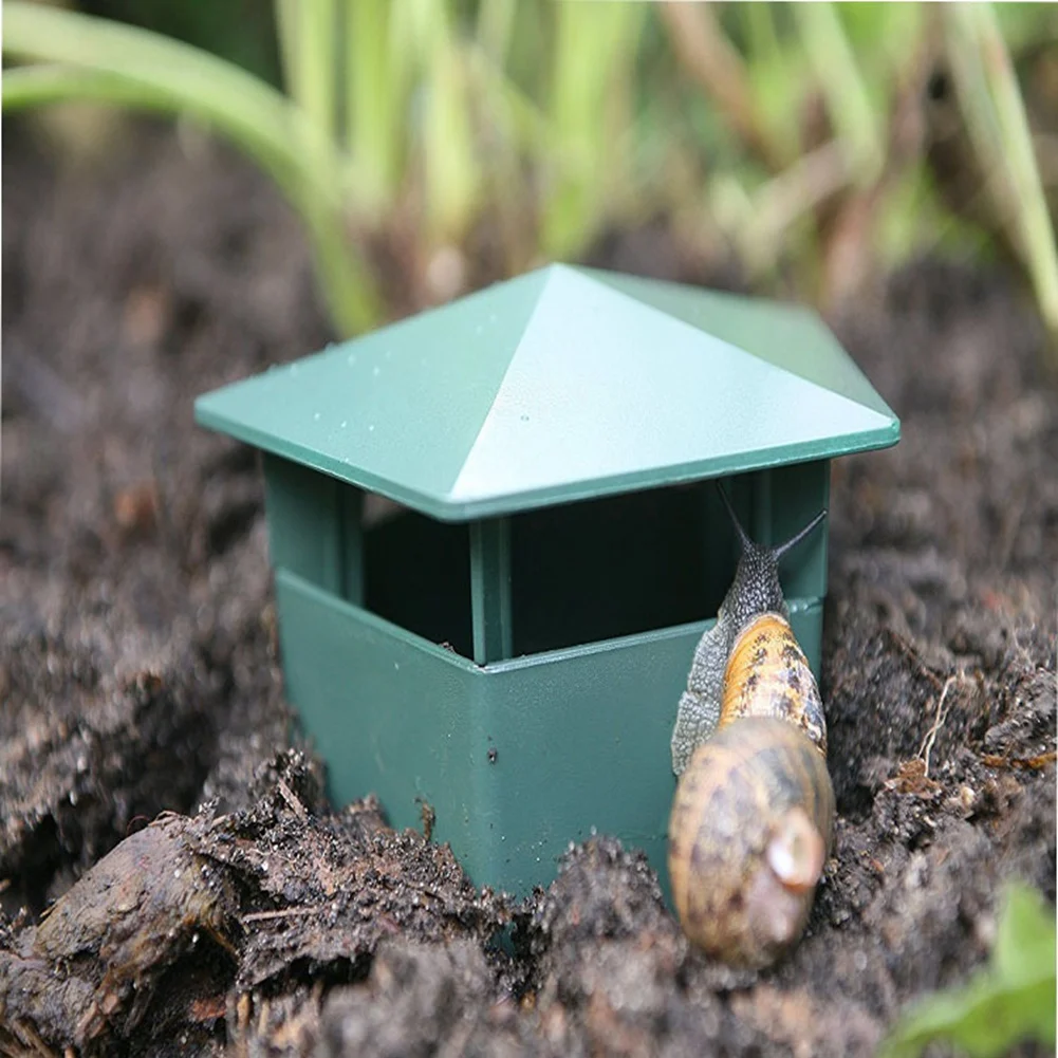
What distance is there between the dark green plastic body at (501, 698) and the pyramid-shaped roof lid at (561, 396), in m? 0.051 m
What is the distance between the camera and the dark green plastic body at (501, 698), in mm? 339 mm
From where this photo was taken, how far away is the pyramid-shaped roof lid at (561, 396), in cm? 33.7 cm
